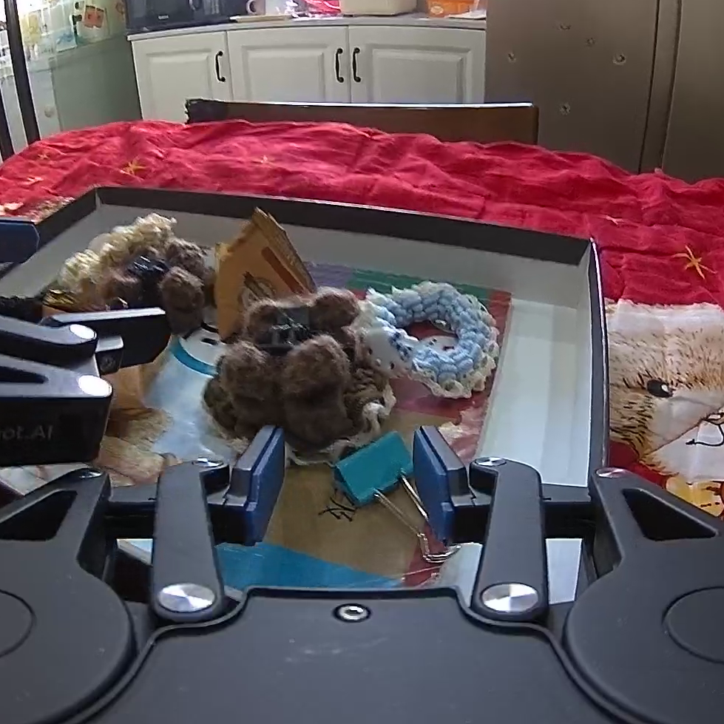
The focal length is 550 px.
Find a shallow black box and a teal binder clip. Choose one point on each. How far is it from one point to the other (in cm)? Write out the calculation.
Shallow black box: pixel (595, 356), depth ~ 19.7 cm
Teal binder clip: pixel (373, 469), depth ~ 18.1 cm
Gap in the image plane ~ 9.4 cm
Depth gap = 19.7 - 18.1 = 1.6 cm
Distance = sqrt(gap in the image plane**2 + depth gap**2) = sqrt(9.4**2 + 1.6**2) = 9.5 cm
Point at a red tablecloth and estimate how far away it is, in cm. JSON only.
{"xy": [427, 171], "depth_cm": 42.9}
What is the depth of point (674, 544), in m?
0.060
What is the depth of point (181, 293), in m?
0.251
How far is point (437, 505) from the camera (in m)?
0.101
